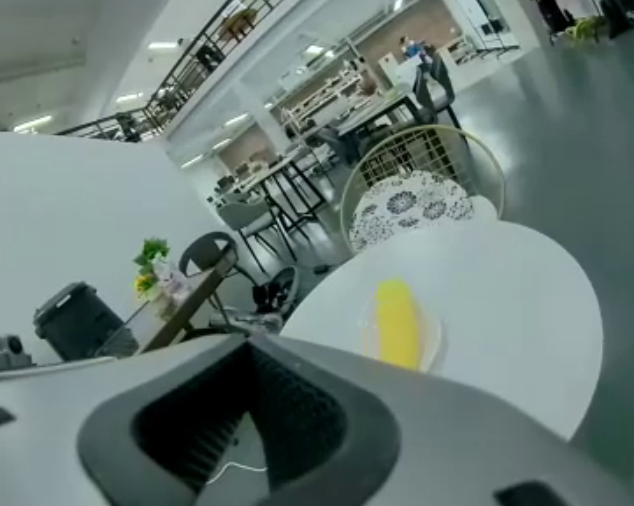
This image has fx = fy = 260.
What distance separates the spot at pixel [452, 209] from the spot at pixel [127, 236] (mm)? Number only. 2882
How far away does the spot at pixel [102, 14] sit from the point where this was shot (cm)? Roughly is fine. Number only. 229
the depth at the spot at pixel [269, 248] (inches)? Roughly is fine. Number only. 113
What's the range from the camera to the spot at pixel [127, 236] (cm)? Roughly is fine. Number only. 236
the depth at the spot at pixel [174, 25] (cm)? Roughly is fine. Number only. 324
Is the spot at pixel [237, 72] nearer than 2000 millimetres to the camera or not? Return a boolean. false
